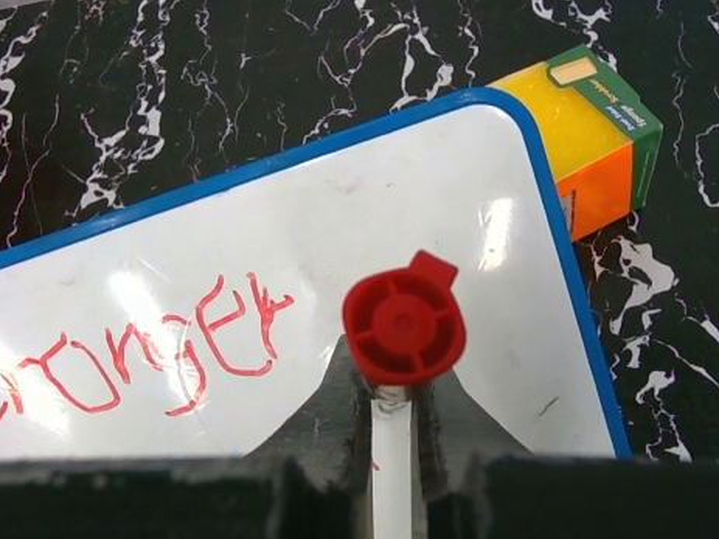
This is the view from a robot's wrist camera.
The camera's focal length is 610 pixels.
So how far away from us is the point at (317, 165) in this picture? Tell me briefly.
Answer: About 21.2 cm.
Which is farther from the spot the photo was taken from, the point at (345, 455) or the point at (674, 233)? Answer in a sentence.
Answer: I think the point at (674, 233).
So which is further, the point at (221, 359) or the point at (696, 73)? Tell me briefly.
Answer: Looks like the point at (696, 73).
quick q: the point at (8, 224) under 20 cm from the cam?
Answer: No
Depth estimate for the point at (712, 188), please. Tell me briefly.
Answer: Somewhere near 33.0 cm.
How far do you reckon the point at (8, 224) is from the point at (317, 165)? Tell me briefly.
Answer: About 33.7 cm.
